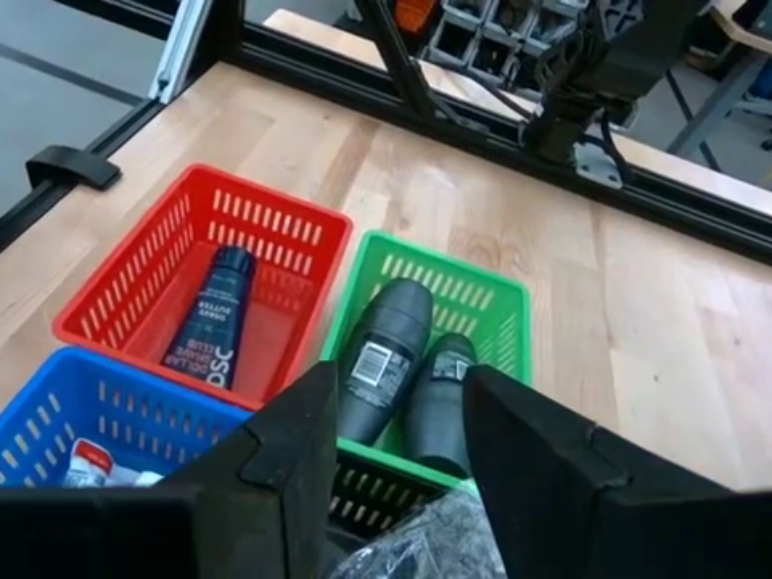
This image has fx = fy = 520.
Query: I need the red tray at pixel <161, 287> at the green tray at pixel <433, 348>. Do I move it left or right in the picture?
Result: Right
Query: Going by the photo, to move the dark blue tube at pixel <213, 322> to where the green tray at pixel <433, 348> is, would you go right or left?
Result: Right
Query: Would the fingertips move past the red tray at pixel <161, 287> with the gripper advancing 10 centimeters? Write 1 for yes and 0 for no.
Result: 0
